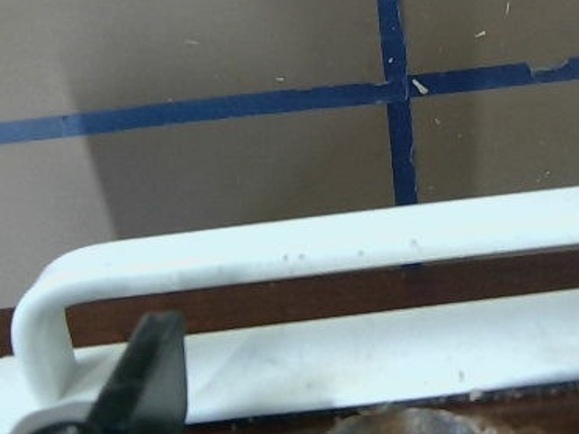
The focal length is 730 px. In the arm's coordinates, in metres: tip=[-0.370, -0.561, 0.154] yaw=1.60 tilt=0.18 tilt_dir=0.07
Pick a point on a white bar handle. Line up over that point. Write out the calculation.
White bar handle: pixel (400, 236)
Where the gripper would land: (381, 94)
Error right in the picture: about 0.000 m
Error up in the picture: about 0.016 m, after correcting for the viewing angle (in raw pixels, the point is below the landing spot)
Picture right, in the arm's axes = (cos(yaw), sin(yaw)) = (cos(1.60), sin(1.60)) = (-0.029, 1.000)
Picture up, in the arm's axes = (-sin(yaw), cos(yaw)) = (-1.000, -0.029)
Move = error right * picture right + error up * picture up = 0.000 * (-0.029, 1.000) + 0.016 * (-1.000, -0.029) = (-0.016, 0.000) m
Target = tip + move = (-0.370, -0.561) + (-0.016, 0.000) = (-0.386, -0.561) m
Distance to move = sqrt((-0.016)^2 + 0.000^2) = 0.016 m
Lined up to begin with (within 0.02 m)? 0.016 < 0.02, so yes
